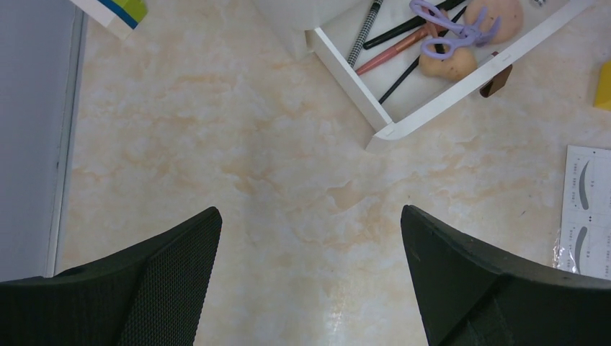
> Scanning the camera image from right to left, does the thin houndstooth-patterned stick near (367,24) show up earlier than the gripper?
yes
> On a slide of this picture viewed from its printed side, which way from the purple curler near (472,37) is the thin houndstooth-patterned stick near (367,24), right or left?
left
